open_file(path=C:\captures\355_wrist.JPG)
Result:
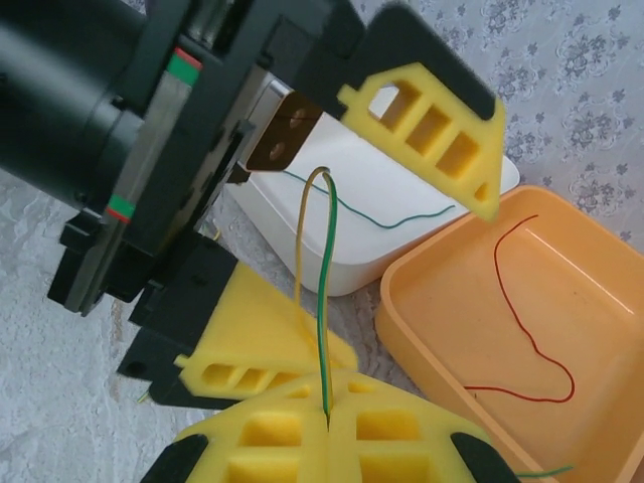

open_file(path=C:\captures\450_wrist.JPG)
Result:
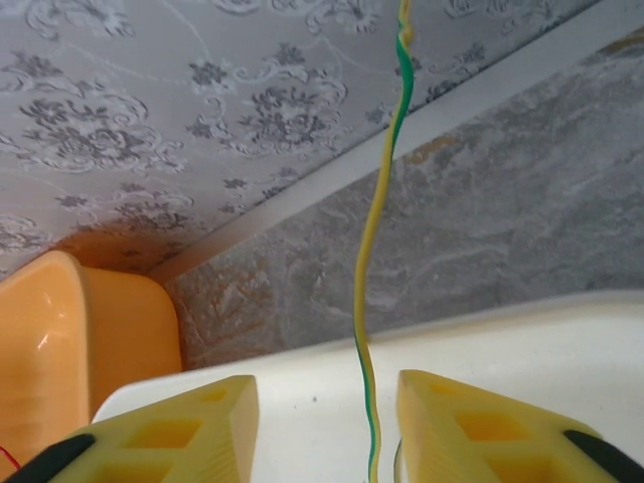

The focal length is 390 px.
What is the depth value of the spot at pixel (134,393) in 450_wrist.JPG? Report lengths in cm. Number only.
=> 17.0
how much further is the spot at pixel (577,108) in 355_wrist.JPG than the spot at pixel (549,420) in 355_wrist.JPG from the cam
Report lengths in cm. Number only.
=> 9.6
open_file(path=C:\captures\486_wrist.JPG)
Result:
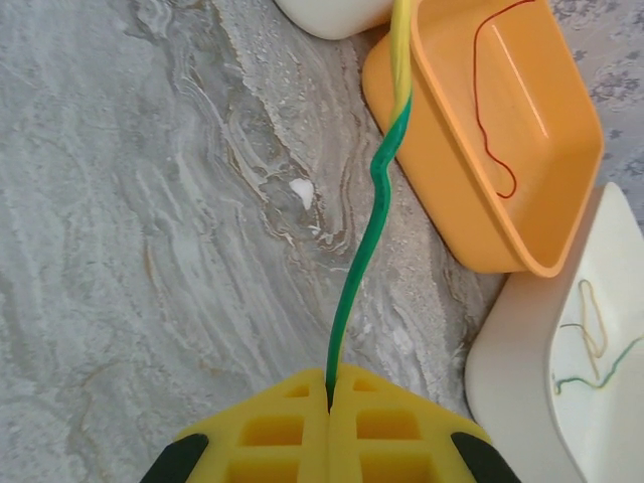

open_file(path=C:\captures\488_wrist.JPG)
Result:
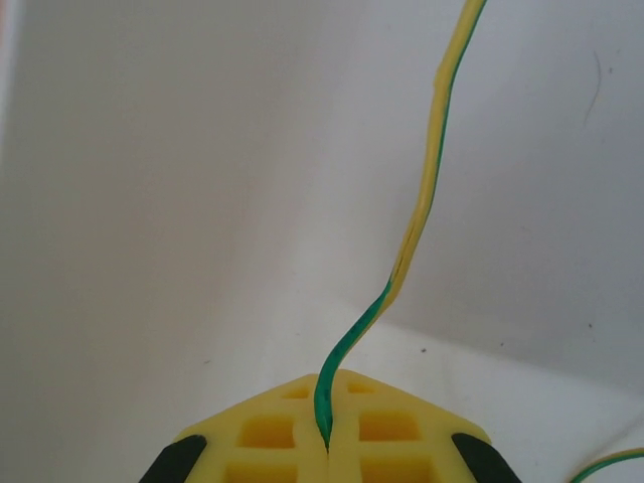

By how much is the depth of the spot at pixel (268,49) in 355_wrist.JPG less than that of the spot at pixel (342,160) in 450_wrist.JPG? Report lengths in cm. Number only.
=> 15.2
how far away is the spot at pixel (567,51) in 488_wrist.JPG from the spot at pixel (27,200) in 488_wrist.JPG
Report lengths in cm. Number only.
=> 18.4
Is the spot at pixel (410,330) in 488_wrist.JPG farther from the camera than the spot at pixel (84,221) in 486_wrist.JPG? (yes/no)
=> no
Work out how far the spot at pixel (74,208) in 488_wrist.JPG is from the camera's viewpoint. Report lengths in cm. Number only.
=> 14.3
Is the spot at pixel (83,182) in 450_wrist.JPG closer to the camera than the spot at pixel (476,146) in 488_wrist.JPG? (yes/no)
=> no
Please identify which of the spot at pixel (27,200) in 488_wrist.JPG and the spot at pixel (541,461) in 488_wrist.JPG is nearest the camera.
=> spot at pixel (541,461) in 488_wrist.JPG
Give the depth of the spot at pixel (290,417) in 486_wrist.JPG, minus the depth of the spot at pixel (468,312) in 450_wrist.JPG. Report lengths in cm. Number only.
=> -8.5
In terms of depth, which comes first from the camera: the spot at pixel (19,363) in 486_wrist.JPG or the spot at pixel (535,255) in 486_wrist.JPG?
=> spot at pixel (19,363) in 486_wrist.JPG
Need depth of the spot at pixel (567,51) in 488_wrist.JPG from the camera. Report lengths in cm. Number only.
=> 9.0
